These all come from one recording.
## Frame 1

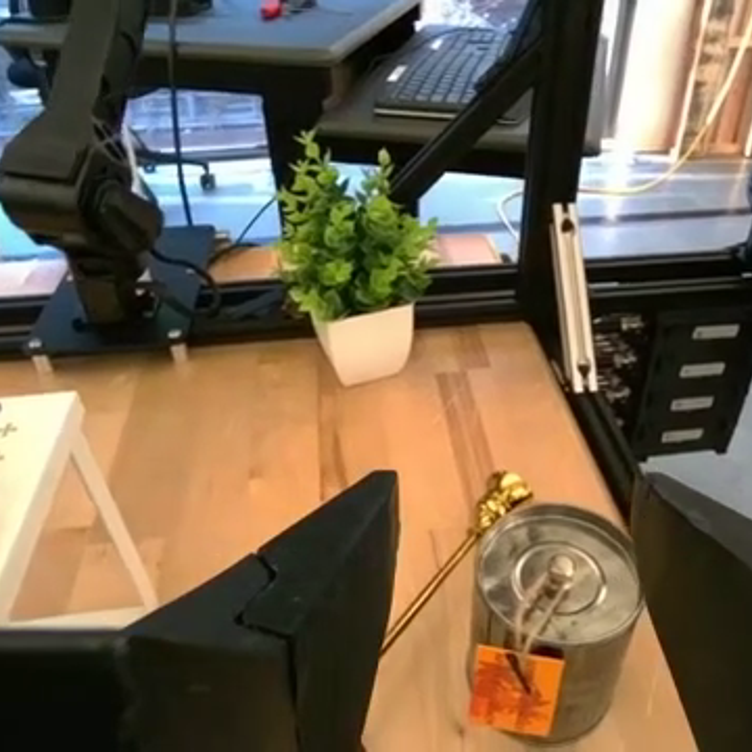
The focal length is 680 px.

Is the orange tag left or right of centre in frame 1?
Right
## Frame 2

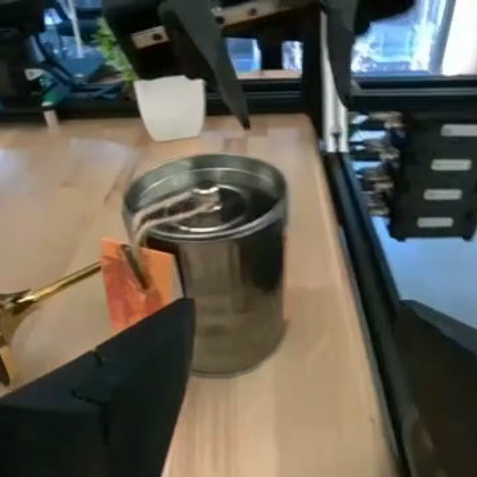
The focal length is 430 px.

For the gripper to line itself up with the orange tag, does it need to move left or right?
Left
